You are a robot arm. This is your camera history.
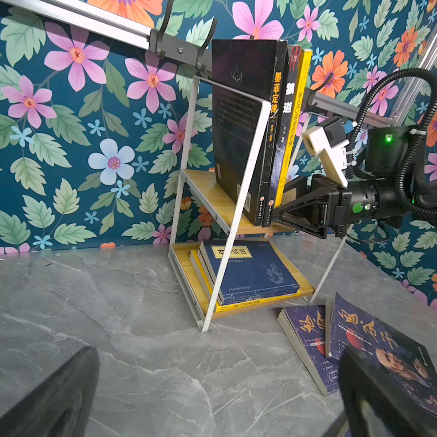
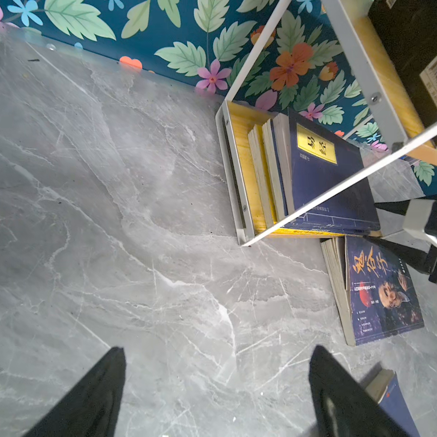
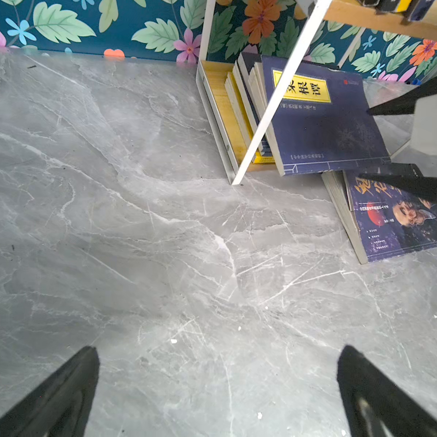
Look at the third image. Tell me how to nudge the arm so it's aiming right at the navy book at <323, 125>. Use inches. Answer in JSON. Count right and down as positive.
{"right_in": 5.4, "down_in": -2.0}
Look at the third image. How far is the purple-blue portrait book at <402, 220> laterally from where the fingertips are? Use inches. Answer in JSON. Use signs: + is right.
{"right_in": 11.6}
